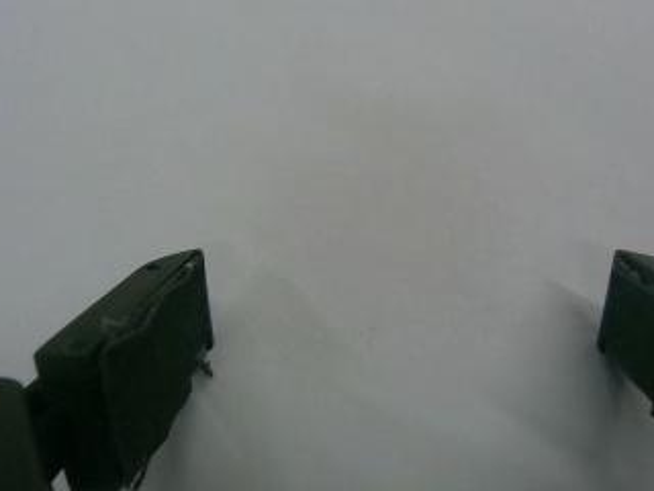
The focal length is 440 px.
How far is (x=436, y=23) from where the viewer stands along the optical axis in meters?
0.147

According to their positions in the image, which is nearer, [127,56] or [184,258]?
[184,258]

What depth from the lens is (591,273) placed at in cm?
10.3

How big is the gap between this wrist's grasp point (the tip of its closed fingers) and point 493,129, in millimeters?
53

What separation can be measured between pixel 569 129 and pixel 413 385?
0.285 ft

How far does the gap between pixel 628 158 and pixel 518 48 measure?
0.166 feet

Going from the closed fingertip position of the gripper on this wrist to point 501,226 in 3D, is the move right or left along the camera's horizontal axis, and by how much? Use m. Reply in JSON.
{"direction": "right", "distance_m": 0.026}

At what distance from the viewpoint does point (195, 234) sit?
4.52 inches

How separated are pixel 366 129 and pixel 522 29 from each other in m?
0.069

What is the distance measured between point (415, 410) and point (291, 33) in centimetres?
12.3

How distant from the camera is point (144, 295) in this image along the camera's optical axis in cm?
6.9

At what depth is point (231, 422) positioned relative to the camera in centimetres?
9.3

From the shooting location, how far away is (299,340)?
0.100 metres

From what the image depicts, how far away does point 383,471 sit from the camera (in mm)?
87

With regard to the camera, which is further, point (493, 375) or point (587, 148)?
point (587, 148)

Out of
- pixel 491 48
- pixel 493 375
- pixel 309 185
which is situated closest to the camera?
pixel 493 375

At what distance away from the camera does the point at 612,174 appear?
0.115 m

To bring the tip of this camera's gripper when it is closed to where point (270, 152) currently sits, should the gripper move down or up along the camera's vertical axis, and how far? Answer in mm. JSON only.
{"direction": "up", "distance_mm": 34}

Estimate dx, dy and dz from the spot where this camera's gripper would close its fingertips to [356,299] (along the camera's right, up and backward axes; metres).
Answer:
(-0.012, -0.004, 0.008)

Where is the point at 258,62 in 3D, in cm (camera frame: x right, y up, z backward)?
(-2.1, 5.8, -14.3)

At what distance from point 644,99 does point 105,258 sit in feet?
0.522

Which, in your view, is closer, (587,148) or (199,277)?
(199,277)

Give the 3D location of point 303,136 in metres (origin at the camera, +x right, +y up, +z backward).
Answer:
(-0.006, 0.031, -0.127)

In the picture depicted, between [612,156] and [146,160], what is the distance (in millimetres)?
130

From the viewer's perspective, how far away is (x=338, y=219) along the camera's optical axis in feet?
0.373

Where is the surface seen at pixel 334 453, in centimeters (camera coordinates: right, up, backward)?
(0.2, -4.2, -8.9)

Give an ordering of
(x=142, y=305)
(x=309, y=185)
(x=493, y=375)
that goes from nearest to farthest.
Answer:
(x=142, y=305) < (x=493, y=375) < (x=309, y=185)
